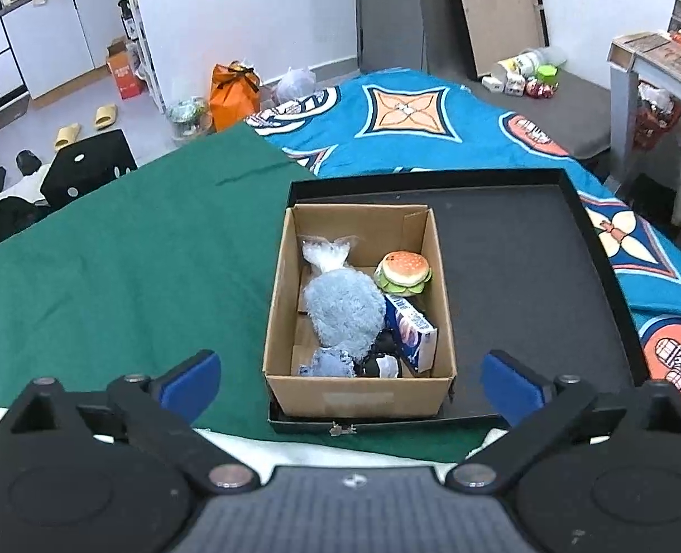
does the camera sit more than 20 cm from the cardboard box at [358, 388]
Yes.
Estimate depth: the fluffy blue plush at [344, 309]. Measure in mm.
Approximately 370 mm.
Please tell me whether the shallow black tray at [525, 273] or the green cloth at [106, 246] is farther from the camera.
The green cloth.
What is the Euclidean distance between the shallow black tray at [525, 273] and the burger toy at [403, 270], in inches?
Approximately 7.2 in.
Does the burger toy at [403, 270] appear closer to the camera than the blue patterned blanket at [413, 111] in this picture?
Yes.
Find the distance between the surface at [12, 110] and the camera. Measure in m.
Approximately 2.035 m.
